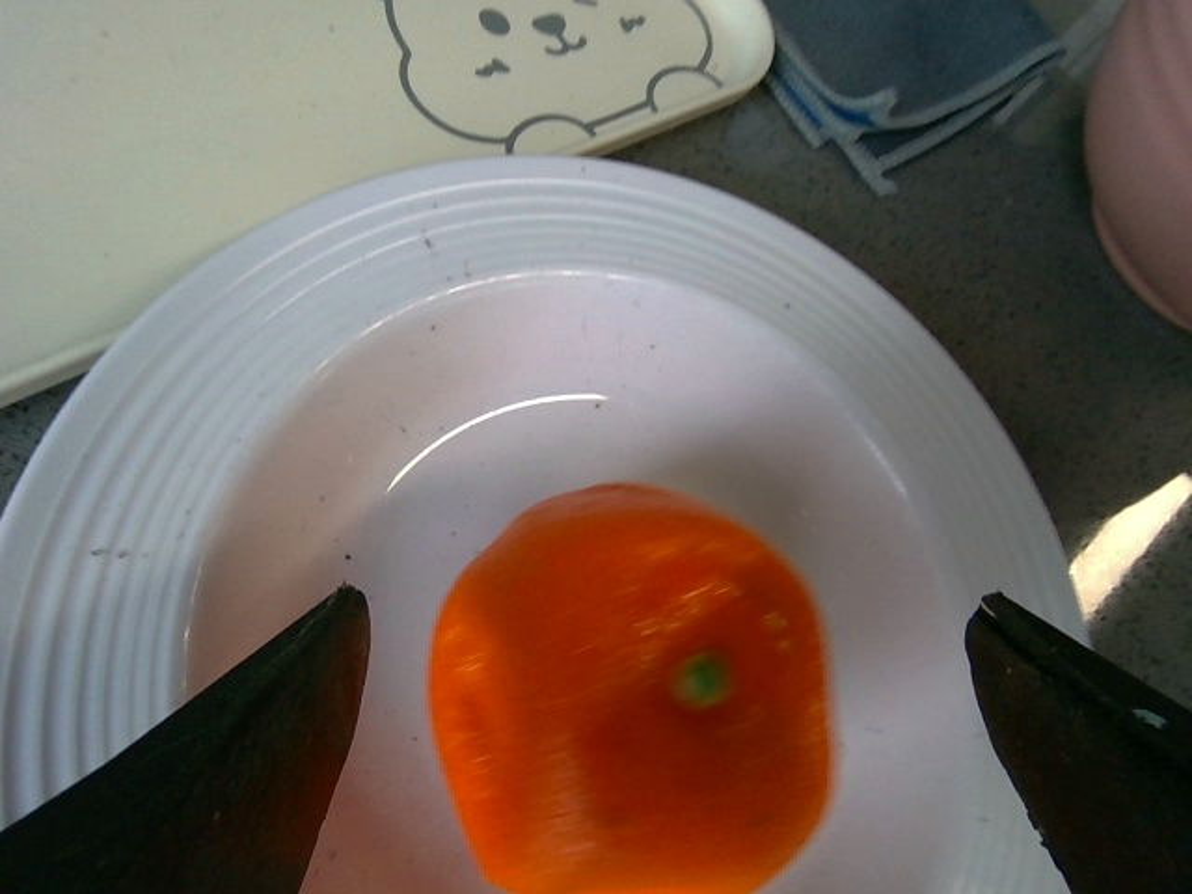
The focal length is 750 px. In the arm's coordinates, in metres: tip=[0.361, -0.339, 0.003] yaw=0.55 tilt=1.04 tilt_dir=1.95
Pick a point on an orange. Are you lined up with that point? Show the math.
Orange: pixel (630, 671)
Going straight down, the gripper lands at: (629, 635)
Error right in the picture ≈ 0.000 m
Error up in the picture ≈ -0.005 m
Picture right, in the arm's axes = (cos(yaw), sin(yaw)) = (cos(0.55), sin(0.55)) = (0.853, 0.523)
Picture up, in the arm's axes = (-sin(yaw), cos(yaw)) = (-0.523, 0.853)
Move = error right * picture right + error up * picture up = 0.000 * (0.853, 0.523) + (-0.005) * (-0.523, 0.853) = (0.003, -0.004) m
Target = tip + move = (0.361, -0.339) + (0.003, -0.004) = (0.364, -0.343) m
Length of the move = sqrt(0.003^2 + (-0.004)^2) = 0.005 m
Lined up (within 0.02 m)? 0.005 < 0.02, so yes
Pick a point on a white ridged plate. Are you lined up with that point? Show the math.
White ridged plate: pixel (444, 345)
Going straight down, the gripper lands at: (629, 635)
Error right in the picture ≈ -0.031 m
Error up in the picture ≈ 0.070 m
Picture right, in the arm's axes = (cos(yaw), sin(yaw)) = (cos(0.55), sin(0.55)) = (0.853, 0.523)
Picture up, in the arm's axes = (-sin(yaw), cos(yaw)) = (-0.523, 0.853)
Move = error right * picture right + error up * picture up = -0.031 * (0.853, 0.523) + 0.070 * (-0.523, 0.853) = (-0.063, 0.043) m
Target = tip + move = (0.361, -0.339) + (-0.063, 0.043) = (0.298, -0.296) m
Length of the move = sqrt((-0.063)^2 + 0.043^2) = 0.076 m
Lined up (within 0.02 m)? 0.076 >= 0.02, so no
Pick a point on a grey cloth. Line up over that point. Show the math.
Grey cloth: pixel (880, 79)
Going straight down, the gripper lands at: (629, 635)
Error right in the picture ≈ 0.104 m
Error up in the picture ≈ 0.213 m
Picture right, in the arm's axes = (cos(yaw), sin(yaw)) = (cos(0.55), sin(0.55)) = (0.853, 0.523)
Picture up, in the arm's axes = (-sin(yaw), cos(yaw)) = (-0.523, 0.853)
Move = error right * picture right + error up * picture up = 0.104 * (0.853, 0.523) + 0.213 * (-0.523, 0.853) = (-0.023, 0.236) m
Target = tip + move = (0.361, -0.339) + (-0.023, 0.236) = (0.338, -0.103) m
Length of the move = sqrt((-0.023)^2 + 0.236^2) = 0.237 m
Lined up already (within 0.02 m)? 0.237 >= 0.02, so no
